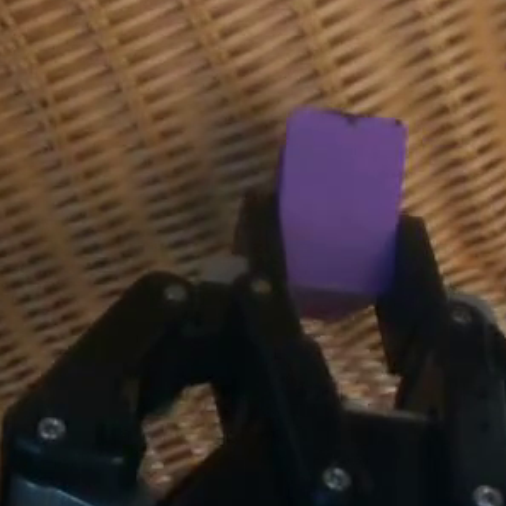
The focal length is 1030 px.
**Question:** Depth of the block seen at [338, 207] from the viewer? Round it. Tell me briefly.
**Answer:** 22 centimeters.

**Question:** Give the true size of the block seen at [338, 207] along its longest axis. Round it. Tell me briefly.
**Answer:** Roughly 4 centimeters at its longest.

